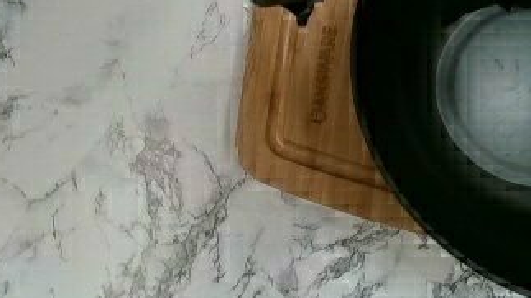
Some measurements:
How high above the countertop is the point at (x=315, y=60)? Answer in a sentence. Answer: The point at (x=315, y=60) is 1.9 cm above the countertop.
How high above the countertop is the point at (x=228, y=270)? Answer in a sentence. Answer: Relative to the countertop, the height of the point at (x=228, y=270) is 0.0 cm.
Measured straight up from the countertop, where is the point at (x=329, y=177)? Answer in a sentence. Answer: Measured up from the countertop, the point at (x=329, y=177) is at 2.0 cm.
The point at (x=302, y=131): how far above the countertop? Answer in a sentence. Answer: The point at (x=302, y=131) is 1.9 cm above the countertop.
